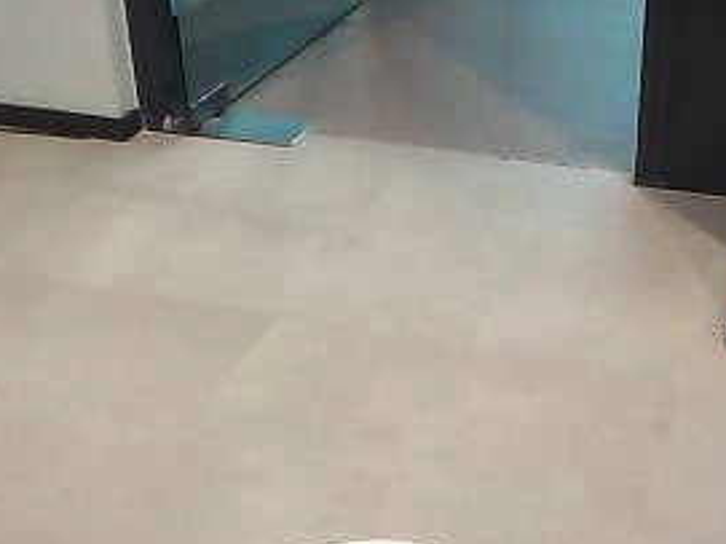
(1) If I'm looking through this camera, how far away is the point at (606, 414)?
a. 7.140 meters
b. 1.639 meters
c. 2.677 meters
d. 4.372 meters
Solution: b
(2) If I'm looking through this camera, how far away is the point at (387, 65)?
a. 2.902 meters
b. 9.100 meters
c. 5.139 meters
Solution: a
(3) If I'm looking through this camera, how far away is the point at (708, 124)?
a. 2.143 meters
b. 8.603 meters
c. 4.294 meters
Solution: a
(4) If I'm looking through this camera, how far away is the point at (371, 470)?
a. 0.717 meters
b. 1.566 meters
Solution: b
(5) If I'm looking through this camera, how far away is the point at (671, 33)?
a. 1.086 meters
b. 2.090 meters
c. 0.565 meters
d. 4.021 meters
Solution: b
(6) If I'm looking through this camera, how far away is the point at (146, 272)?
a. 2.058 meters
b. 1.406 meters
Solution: a
